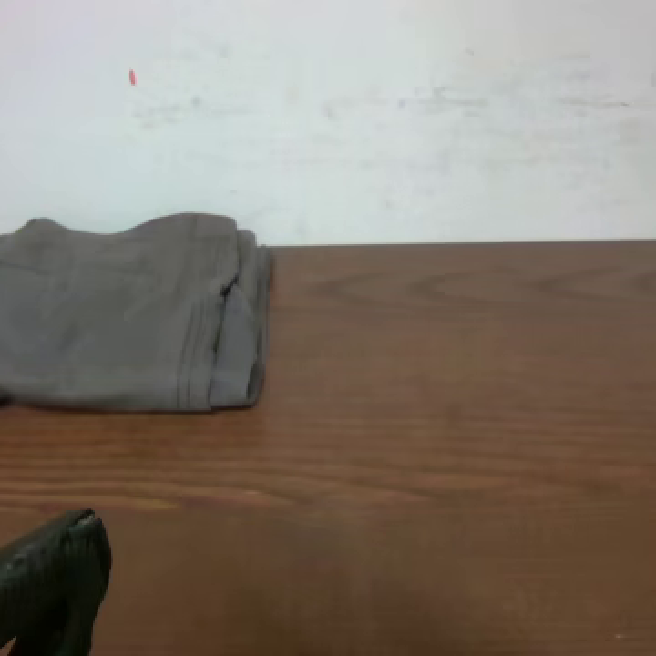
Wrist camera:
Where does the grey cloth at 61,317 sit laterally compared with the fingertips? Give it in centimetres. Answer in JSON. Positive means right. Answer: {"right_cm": -23.6}
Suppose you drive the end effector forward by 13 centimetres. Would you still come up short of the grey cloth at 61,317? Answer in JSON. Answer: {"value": true}
